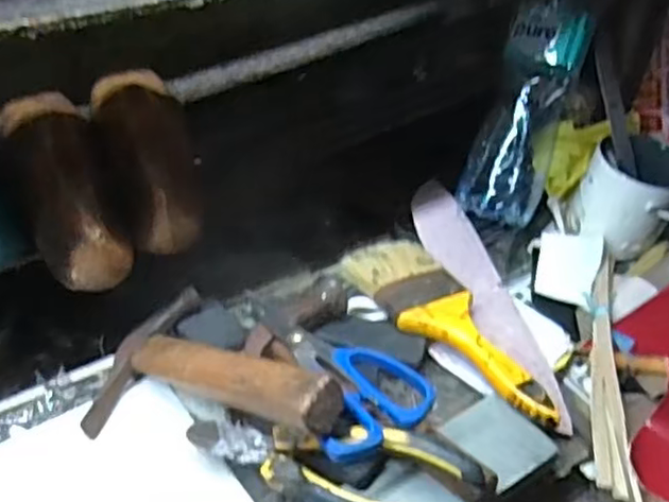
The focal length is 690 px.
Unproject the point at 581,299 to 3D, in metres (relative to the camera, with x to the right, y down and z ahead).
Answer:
(0.221, 0.044, 0.627)

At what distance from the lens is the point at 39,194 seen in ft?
1.534

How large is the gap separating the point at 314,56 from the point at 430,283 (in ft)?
0.907

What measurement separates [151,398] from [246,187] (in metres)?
0.240

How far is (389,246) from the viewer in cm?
60.7

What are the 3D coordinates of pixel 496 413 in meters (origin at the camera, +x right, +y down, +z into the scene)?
(0.116, 0.116, 0.500)

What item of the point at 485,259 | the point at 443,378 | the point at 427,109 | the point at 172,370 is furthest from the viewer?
the point at 427,109

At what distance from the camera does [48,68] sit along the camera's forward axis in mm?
637

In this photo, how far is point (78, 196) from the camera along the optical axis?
440 mm

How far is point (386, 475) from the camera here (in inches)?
17.64

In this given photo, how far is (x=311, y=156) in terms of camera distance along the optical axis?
27.23 inches

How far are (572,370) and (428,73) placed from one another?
1.071 feet

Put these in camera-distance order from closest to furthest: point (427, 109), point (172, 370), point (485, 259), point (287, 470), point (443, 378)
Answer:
point (287, 470) < point (172, 370) < point (443, 378) < point (485, 259) < point (427, 109)

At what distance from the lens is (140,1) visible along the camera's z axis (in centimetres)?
35.0

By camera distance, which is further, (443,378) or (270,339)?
(443,378)

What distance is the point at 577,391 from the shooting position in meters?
0.564

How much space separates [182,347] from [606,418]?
0.318 meters

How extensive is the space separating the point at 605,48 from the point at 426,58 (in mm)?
174

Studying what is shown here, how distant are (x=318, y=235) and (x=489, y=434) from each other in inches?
10.67

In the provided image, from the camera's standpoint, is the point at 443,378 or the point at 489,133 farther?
the point at 489,133

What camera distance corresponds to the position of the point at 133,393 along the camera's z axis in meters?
0.506

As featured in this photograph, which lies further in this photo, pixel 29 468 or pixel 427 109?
pixel 427 109

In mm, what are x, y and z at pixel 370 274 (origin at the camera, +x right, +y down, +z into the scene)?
(30, 19, 579)
